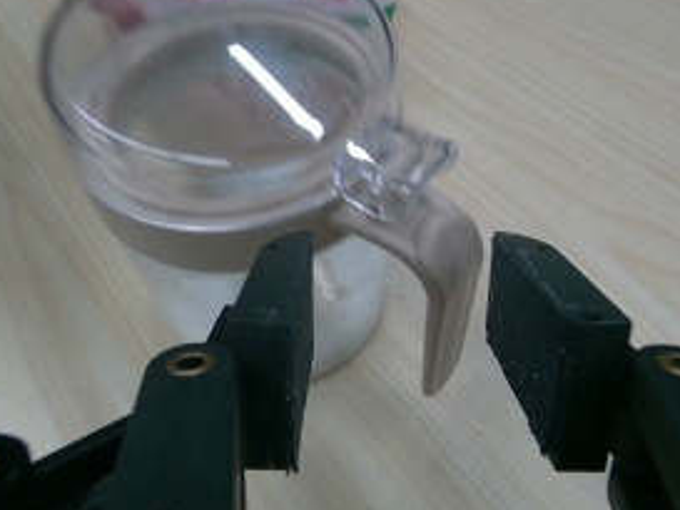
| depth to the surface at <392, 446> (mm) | 175 |
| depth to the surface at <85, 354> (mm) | 195 |
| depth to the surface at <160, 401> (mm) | 61 |
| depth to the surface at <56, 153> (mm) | 250 |
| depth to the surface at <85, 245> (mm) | 222 |
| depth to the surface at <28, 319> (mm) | 204 |
